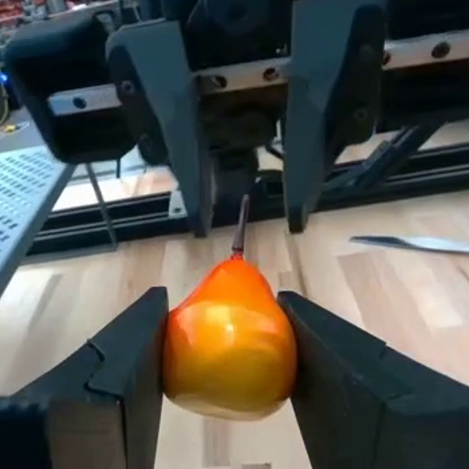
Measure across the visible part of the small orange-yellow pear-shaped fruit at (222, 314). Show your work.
True span ≈ 2.4 cm
Edges: (172, 311), (288, 320)
Span in the image = √((288 − 172)² + (320 − 311)²) = 116 px
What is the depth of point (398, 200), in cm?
47.5
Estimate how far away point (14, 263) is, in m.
0.280
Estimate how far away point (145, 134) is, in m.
0.174
